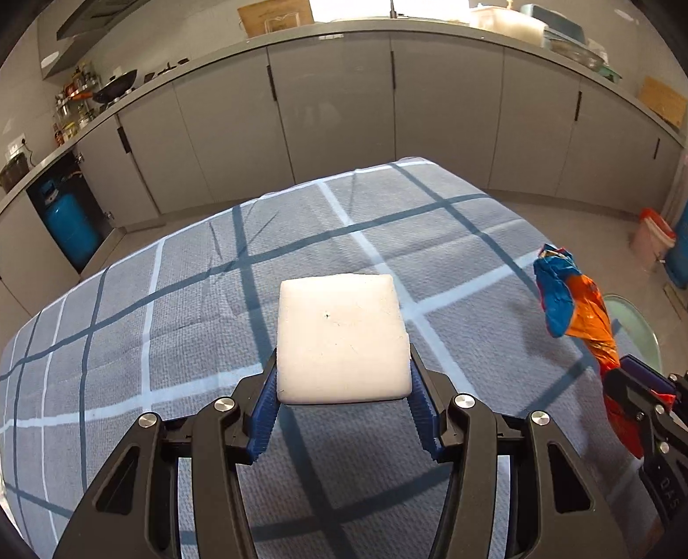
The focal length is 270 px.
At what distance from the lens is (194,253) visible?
0.249 meters

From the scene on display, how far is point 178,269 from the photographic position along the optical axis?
0.776 ft

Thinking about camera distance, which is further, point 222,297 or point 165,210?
point 165,210

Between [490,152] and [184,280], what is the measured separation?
1.149 meters

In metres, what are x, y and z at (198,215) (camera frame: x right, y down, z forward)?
(-0.748, -0.334, 1.232)

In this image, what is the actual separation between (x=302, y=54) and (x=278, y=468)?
3.458 ft

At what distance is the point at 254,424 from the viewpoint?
0.071 meters

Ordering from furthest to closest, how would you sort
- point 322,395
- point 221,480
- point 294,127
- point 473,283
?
point 294,127 > point 473,283 > point 322,395 > point 221,480

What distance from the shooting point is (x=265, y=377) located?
9.3 cm

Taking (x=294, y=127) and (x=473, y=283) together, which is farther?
(x=294, y=127)

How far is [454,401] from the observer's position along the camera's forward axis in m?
0.076

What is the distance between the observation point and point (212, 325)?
188 millimetres

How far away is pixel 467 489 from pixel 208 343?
187 mm

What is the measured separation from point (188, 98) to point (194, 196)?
498 millimetres

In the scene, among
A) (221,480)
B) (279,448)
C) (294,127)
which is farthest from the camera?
(294,127)

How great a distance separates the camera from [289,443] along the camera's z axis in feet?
0.440

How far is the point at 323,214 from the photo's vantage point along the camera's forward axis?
0.272 m

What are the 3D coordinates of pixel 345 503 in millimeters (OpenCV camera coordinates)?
(1, 119, 108)

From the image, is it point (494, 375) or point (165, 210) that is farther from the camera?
point (165, 210)

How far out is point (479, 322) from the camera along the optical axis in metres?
0.174

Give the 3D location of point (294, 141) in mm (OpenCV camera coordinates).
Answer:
(-195, -542, 958)

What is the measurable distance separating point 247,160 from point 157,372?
1.062 m

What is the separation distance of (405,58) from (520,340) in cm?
95.9
